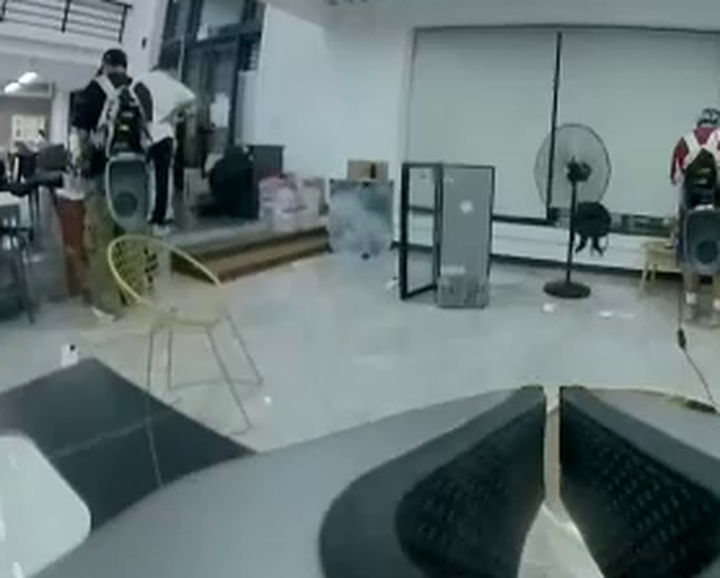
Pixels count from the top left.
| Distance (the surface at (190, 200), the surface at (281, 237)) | 176 cm |
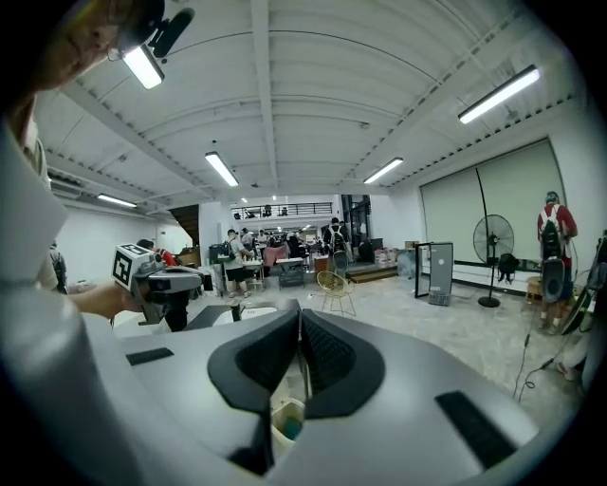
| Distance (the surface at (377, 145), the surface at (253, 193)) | 334 cm |
